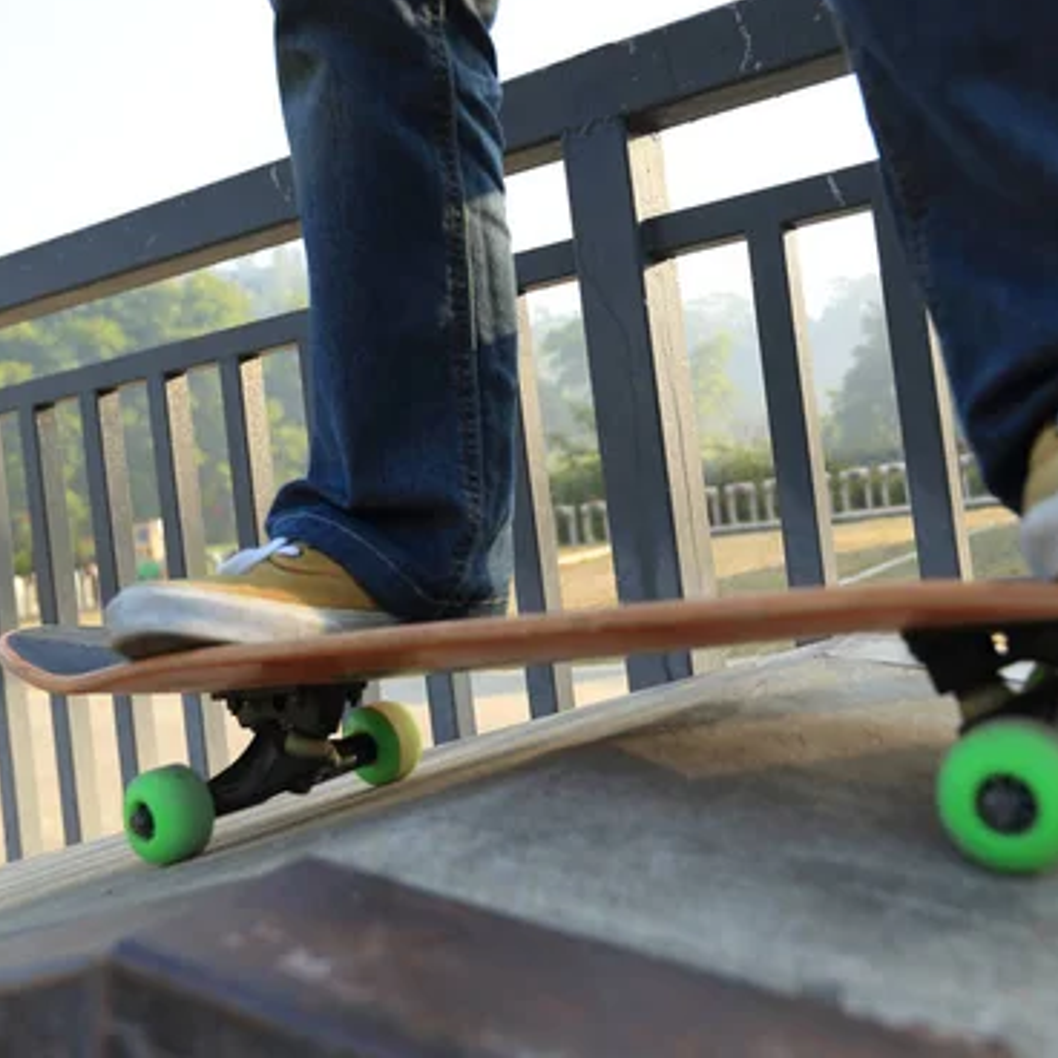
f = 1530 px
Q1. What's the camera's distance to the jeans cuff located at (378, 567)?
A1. 0.940 meters

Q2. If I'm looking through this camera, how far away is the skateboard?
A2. 0.693 meters

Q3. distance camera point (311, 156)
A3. 0.995 meters

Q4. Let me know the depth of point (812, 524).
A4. 1.366 meters

